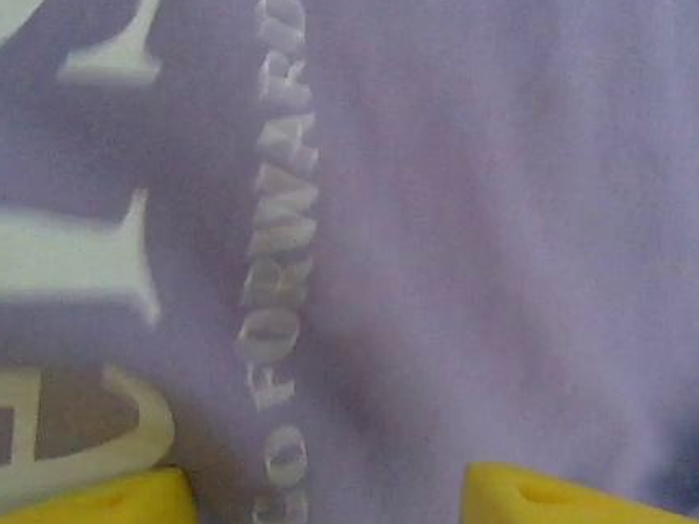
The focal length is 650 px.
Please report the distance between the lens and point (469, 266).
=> Around 11.6 centimetres.
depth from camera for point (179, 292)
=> Around 8.7 centimetres.
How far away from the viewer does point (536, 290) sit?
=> Around 12.7 centimetres.
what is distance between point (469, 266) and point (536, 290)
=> Around 1.9 centimetres.
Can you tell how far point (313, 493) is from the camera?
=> Around 10.4 centimetres.
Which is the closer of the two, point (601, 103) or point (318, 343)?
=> Point (318, 343).
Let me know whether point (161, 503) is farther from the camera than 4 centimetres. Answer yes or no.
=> Yes.
